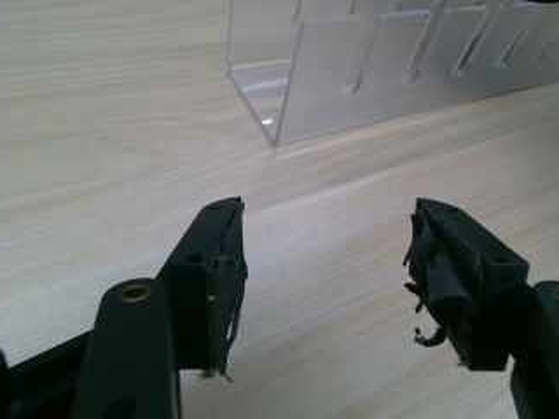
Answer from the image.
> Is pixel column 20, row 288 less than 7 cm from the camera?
No.
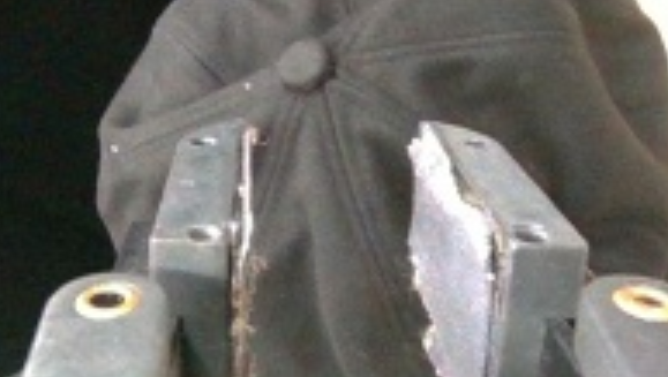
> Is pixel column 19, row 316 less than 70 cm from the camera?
No.
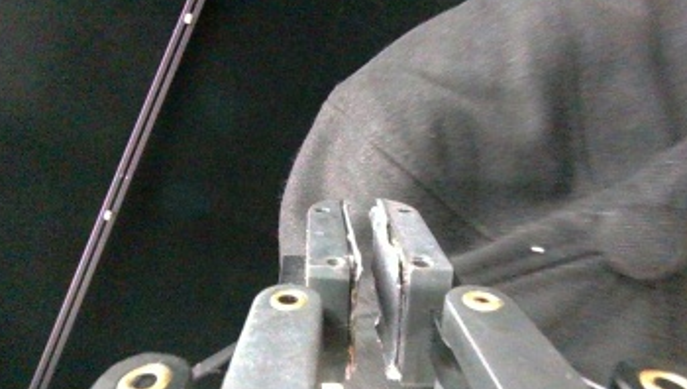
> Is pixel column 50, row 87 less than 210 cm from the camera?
Yes.
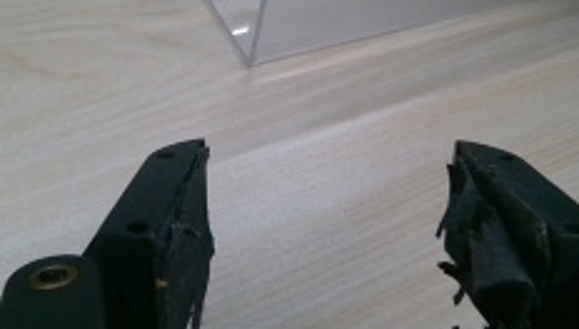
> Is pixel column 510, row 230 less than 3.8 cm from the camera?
No.
